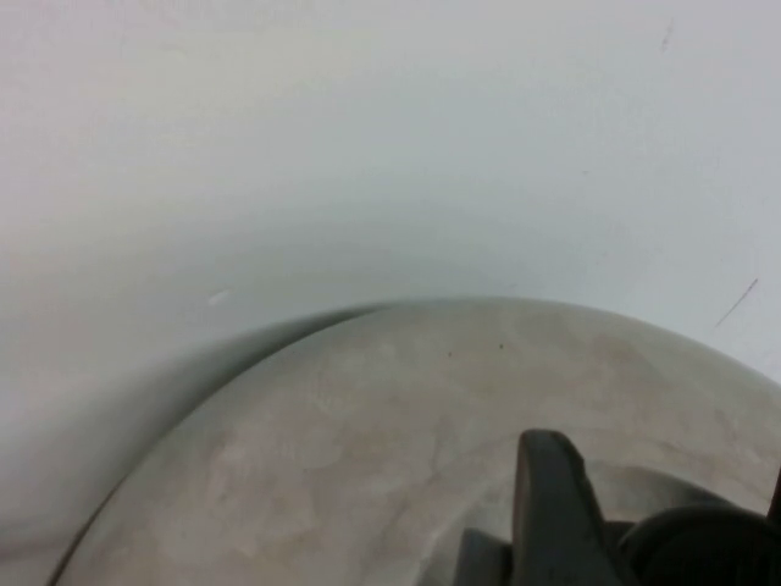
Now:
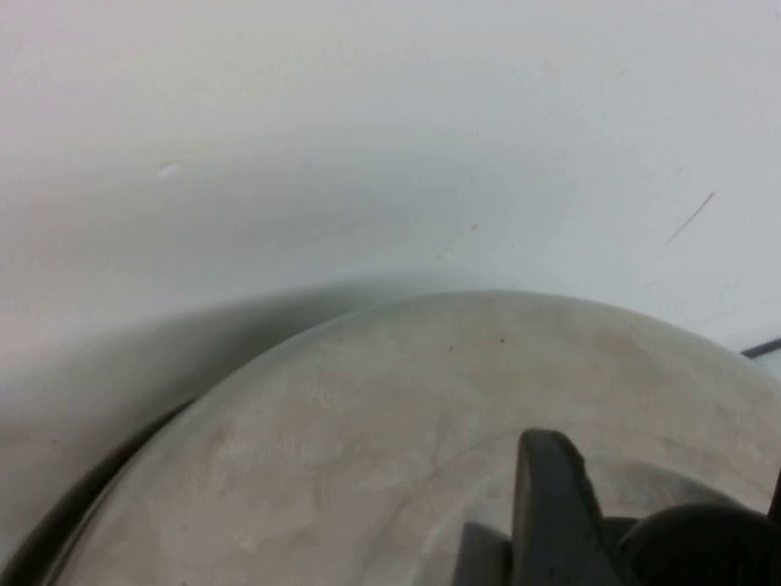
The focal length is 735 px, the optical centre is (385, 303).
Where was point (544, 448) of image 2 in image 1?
on the gripper
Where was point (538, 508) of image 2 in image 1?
on the gripper
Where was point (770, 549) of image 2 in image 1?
on the gripper
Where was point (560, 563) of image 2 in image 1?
on the gripper
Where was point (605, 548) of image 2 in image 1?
on the gripper
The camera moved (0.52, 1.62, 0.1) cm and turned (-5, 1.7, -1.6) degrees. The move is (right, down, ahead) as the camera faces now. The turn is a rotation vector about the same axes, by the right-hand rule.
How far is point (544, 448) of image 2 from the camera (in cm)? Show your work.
Match in image 1: it moves with the camera, so can't triangulate
Depth ≈ 10.4 cm
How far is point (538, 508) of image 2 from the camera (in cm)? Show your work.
Match in image 1: it moves with the camera, so can't triangulate
Depth ≈ 8.7 cm
